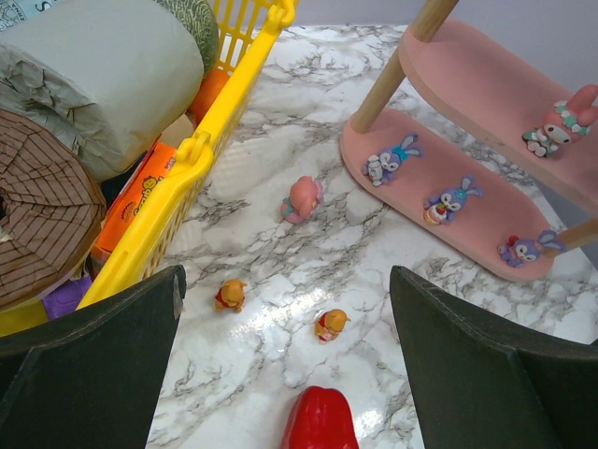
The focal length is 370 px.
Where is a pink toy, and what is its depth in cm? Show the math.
Position in the image: (306, 195)
Edge pixels: (285, 219), (318, 181)
Size in pixels = sqrt((318 - 285)^2 + (219 - 181)^2) = 50 px
Actual size ≈ 6.6 cm
Depth = focal length * actual size / size in pixels = 370 * 6.6 / 50 = 48.8 cm
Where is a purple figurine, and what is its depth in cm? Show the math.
Position in the image: (380, 166)
Edge pixels: (369, 175), (418, 146)
Size in pixels = sqrt((418 - 369)^2 + (175 - 146)^2) = 57 px
Actual size ≈ 7.5 cm
Depth = focal length * actual size / size in pixels = 370 * 7.5 / 57 = 48.7 cm
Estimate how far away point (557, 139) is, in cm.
37.3
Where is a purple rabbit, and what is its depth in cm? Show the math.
Position in the image: (519, 252)
Edge pixels: (500, 256), (556, 237)
Size in pixels = sqrt((556 - 500)^2 + (256 - 237)^2) = 59 px
Actual size ≈ 8.0 cm
Depth = focal length * actual size / size in pixels = 370 * 8.0 / 59 = 50.2 cm
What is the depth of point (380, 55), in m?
0.72
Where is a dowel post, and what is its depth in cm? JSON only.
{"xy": [582, 234], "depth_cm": 51.9}
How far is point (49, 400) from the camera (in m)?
0.07
